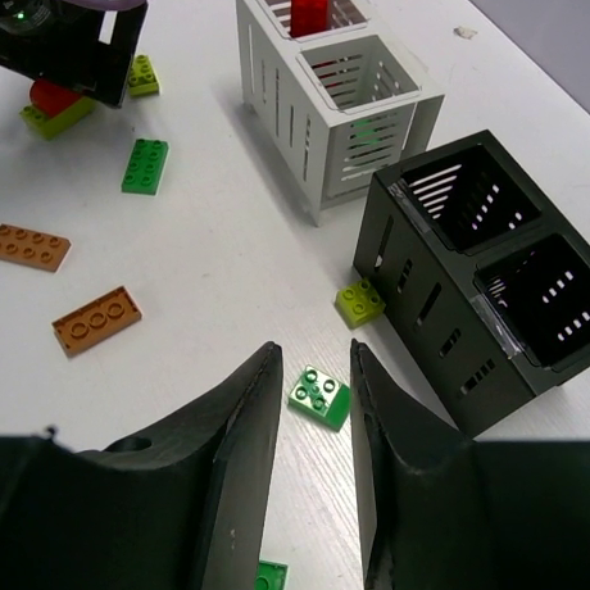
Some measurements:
<question>True or false: from the camera, it is false that the green lego located at <146, 163> is left of the red lego located at <312, 25>?</question>
<answer>false</answer>
<question>Taking horizontal pixel position as a number rising toward the right, does the green lego located at <146, 163> score higher than the green brick located at <359, 304>?</question>
<answer>no</answer>
